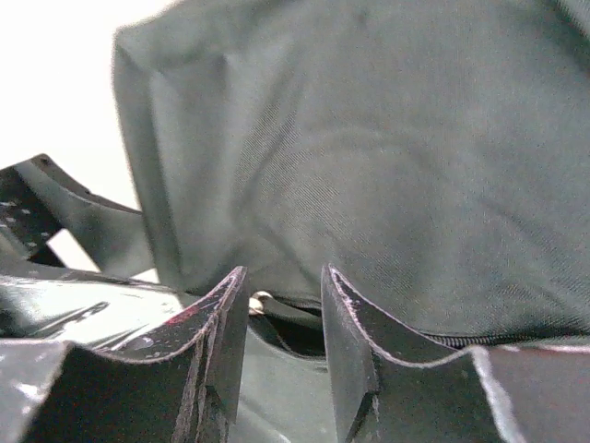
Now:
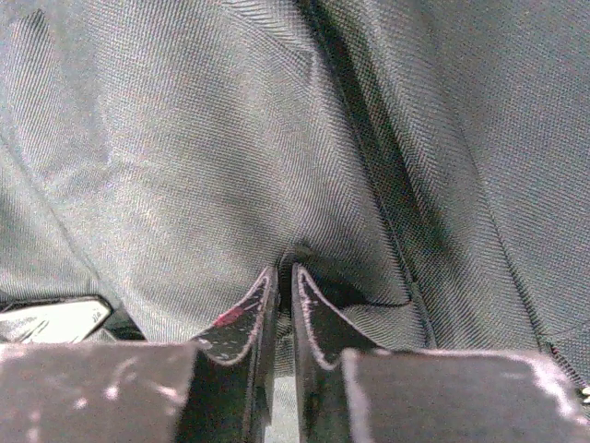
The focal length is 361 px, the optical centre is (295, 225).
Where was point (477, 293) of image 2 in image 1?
out of view
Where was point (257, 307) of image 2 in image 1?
on the gripper
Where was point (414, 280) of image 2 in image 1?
out of view
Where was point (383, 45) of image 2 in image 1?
out of view
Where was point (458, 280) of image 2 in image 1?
out of view
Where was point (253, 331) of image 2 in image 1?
on the gripper
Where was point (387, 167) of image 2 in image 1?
out of view
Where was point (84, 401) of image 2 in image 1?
on the gripper
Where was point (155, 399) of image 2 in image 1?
on the gripper
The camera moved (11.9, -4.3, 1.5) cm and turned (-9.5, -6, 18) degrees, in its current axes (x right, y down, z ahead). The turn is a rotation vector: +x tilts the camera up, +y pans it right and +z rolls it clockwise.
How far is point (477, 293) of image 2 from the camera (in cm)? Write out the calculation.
Same point in image 1: out of view, so can't triangulate
Estimated depth ≈ 13.0 cm
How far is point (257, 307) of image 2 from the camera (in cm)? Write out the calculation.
Same point in image 1: it moves with the camera, so can't triangulate
Estimated depth ≈ 9.9 cm
